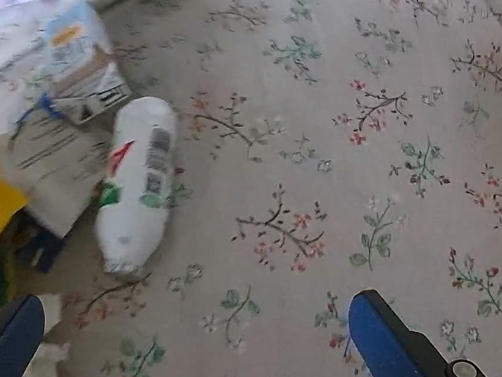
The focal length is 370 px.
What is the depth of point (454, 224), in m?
0.180
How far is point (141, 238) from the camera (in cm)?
19.7
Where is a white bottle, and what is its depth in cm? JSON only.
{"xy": [136, 189], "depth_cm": 20.5}
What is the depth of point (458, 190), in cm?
18.7
